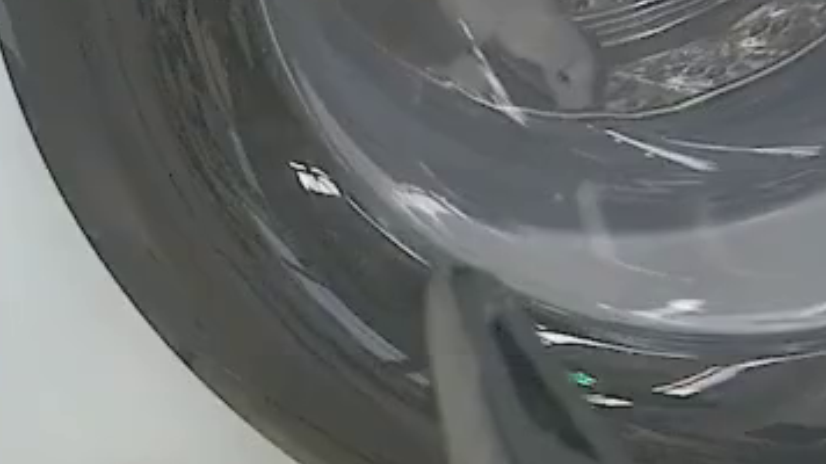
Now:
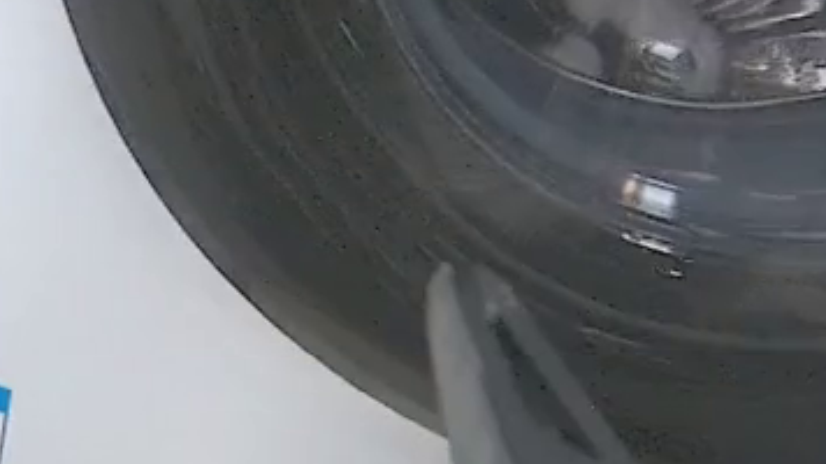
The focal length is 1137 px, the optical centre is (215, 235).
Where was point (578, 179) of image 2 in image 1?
[466, 184]
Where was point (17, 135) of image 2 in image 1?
out of view
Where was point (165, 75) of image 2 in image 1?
[91, 88]
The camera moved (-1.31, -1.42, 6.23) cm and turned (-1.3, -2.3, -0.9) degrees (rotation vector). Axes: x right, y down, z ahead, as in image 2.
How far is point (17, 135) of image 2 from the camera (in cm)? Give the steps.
In image 1: out of view, so can't triangulate
Depth by eye ≈ 46.1 cm
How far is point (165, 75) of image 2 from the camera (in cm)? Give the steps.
In image 1: (91, 88)
Lens distortion: small
Corrected for the turn = (91, 88) rotated by (1.3, 2.3, 0.9) degrees = (139, 61)
Disparity in x = 139 - 165 = -26 px
Pixels from centre = 139 - 215 = -76 px
Depth = (focal length * move right - pixels from centre * move ahead) / disparity = (1137 * (-1.31) - (-76) * 6.23) / (-26) = (-1489.47 - (-473.48)) / (-26) = -1015.99 / (-26) = 39.1 cm
